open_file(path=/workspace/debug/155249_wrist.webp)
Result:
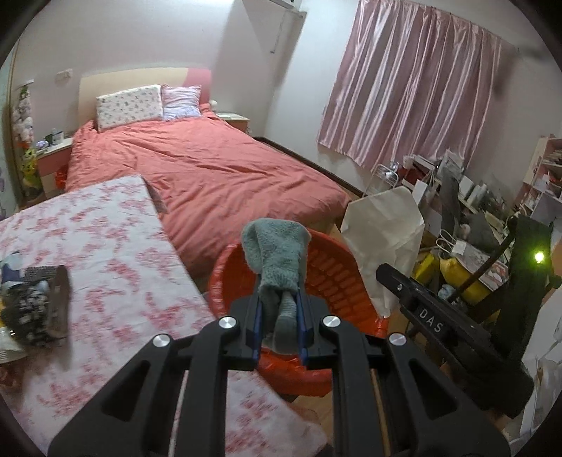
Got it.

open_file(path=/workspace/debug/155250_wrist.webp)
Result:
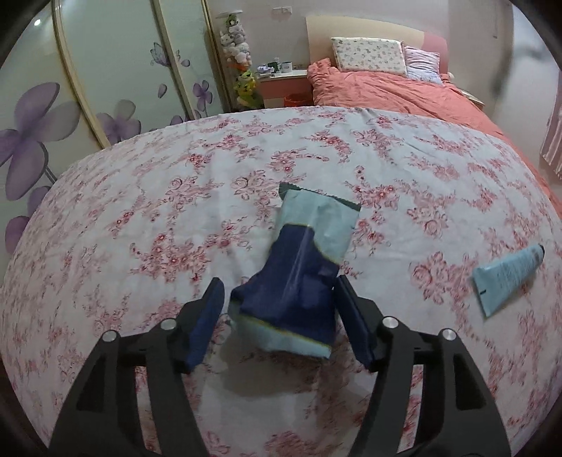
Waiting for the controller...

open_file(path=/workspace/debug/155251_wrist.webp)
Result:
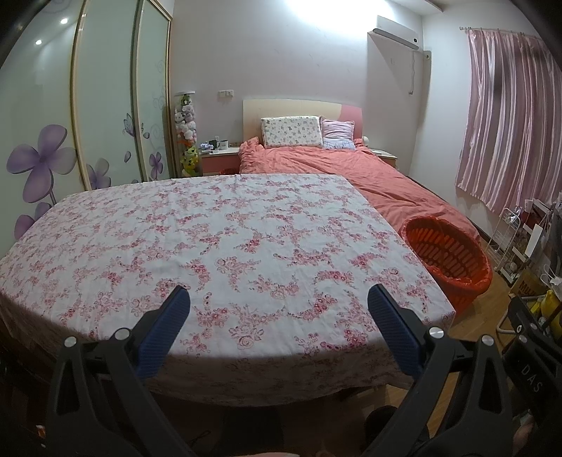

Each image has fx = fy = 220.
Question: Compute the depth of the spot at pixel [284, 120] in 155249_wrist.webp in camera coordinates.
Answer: I'd say 9.3 feet.

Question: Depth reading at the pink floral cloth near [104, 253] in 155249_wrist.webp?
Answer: Maybe 0.8 feet.

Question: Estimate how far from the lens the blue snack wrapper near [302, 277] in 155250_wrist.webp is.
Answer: About 0.3 feet from the camera.

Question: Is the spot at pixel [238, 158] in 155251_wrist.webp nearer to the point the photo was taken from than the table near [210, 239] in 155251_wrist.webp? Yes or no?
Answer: no

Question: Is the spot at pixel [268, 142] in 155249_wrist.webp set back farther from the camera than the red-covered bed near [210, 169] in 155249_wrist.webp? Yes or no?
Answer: yes

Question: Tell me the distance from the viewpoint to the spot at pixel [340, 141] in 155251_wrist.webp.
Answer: Close to 7.6 feet.

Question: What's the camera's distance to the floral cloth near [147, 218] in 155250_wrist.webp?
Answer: About 0.6 feet from the camera.

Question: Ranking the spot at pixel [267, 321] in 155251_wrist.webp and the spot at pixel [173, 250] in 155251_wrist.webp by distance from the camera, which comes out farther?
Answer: The spot at pixel [173, 250] in 155251_wrist.webp is further.

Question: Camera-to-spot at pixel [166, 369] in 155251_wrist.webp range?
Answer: Estimated at 0.7 feet.

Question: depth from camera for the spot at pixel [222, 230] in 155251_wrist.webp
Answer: That's 1.3 feet.

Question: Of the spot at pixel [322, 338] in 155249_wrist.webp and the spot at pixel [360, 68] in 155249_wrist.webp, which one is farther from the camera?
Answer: That's the spot at pixel [360, 68] in 155249_wrist.webp.

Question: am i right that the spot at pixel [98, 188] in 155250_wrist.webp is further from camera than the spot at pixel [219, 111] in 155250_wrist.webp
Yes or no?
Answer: no

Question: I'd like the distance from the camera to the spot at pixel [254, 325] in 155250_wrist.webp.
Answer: The spot at pixel [254, 325] in 155250_wrist.webp sits about 0.3 feet away.

